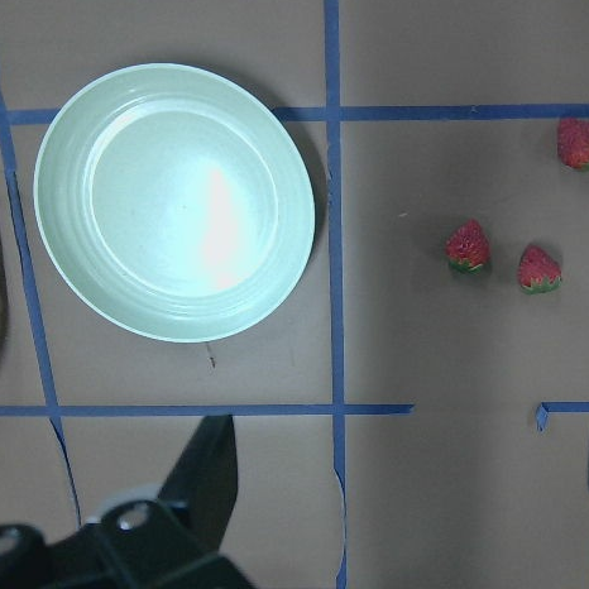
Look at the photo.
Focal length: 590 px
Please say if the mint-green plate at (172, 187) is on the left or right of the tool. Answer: The answer is left.
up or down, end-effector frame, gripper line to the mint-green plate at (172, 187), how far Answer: Estimate: 51 millimeters up.
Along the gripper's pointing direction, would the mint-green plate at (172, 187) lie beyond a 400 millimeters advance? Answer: Nope
